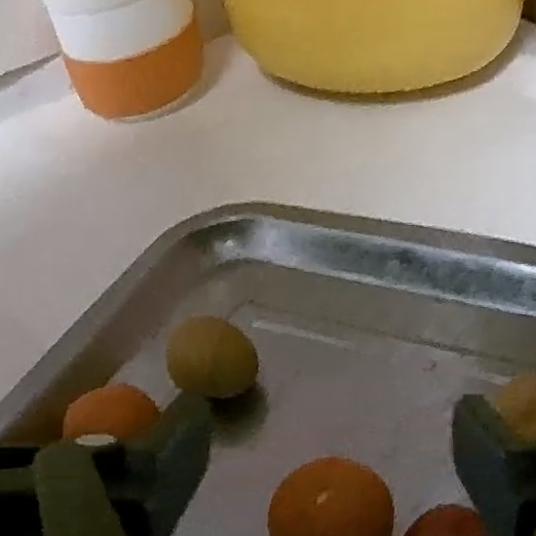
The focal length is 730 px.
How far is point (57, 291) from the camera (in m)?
0.289
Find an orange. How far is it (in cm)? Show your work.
Pixel: (330, 512)
Edges: (268, 518), (393, 518)
Size in pixels = 393 - 268 = 125 px
Physical size ≈ 3.2 cm
Depth = focal length * physical size / size in pixels = 730 * 3.2 / 125 = 18.7 cm
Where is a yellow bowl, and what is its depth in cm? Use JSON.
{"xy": [406, 15], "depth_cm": 34.1}
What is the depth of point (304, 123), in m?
0.388
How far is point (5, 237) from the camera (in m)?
0.321
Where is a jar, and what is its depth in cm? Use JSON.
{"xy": [119, 2], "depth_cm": 34.5}
